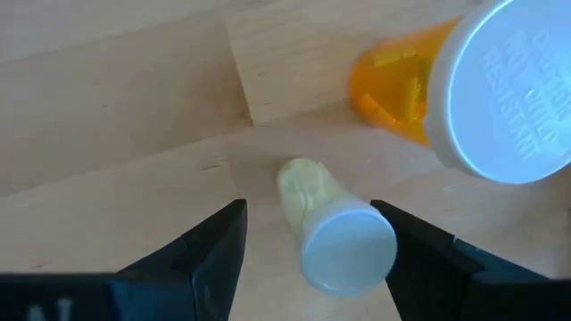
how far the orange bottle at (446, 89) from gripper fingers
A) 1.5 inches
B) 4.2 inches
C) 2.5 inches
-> C)
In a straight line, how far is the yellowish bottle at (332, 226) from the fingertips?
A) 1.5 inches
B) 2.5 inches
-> A)
